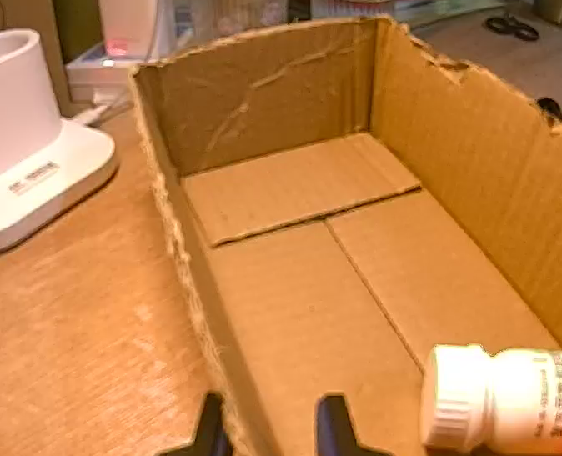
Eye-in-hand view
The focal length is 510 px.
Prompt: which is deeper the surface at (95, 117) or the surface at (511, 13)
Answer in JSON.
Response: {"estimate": "surface at (511, 13)"}

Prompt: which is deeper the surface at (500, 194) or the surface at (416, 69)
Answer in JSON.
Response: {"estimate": "surface at (416, 69)"}

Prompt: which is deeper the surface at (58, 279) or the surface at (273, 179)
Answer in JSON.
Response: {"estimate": "surface at (273, 179)"}

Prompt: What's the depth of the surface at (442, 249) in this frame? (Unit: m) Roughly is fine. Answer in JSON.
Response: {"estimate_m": 0.21}

